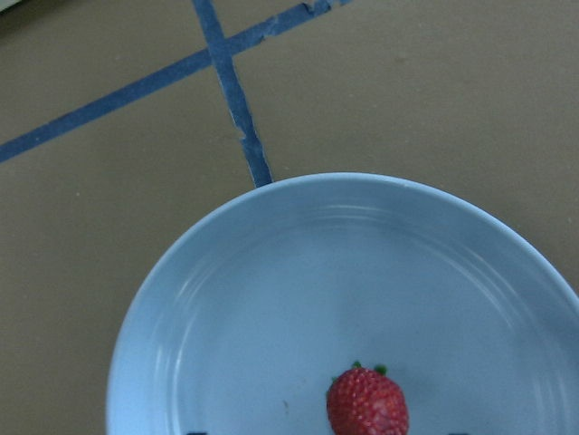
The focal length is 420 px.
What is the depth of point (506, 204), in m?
0.179
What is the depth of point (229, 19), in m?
0.214
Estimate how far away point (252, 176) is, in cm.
20.5
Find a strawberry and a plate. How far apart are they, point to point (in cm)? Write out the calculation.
Strawberry: at (365, 404), depth ≈ 16.9 cm
Plate: at (271, 299), depth ≈ 19.4 cm
Gap in the image plane ≈ 5.4 cm
Depth gap = 19.4 - 16.9 = 2.5 cm
Total distance = √(gap in the image plane² + depth gap²) = √(5.4² + 2.5²) = 6.0 cm
